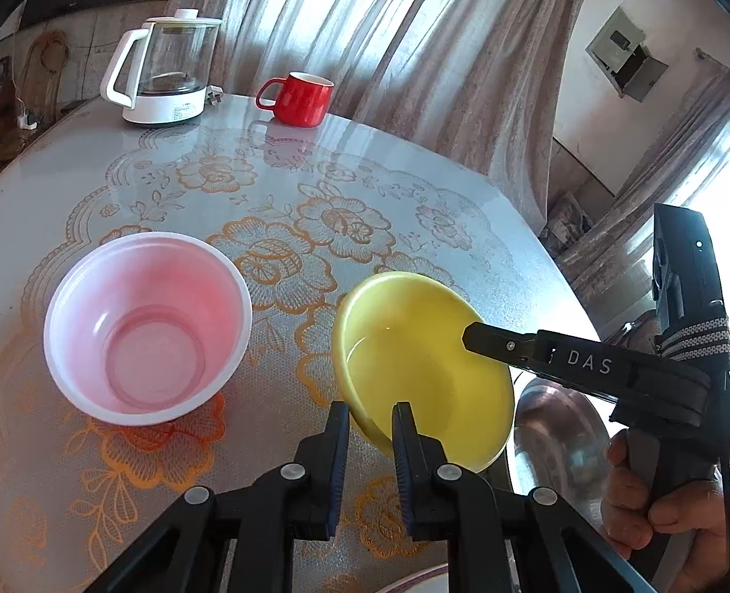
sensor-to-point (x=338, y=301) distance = 0.8ft.
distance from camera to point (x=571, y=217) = 6.8ft.
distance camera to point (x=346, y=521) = 0.5ft.
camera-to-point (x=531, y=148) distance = 5.0ft.
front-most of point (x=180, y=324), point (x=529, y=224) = Point (x=180, y=324).
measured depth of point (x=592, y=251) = 6.1ft.
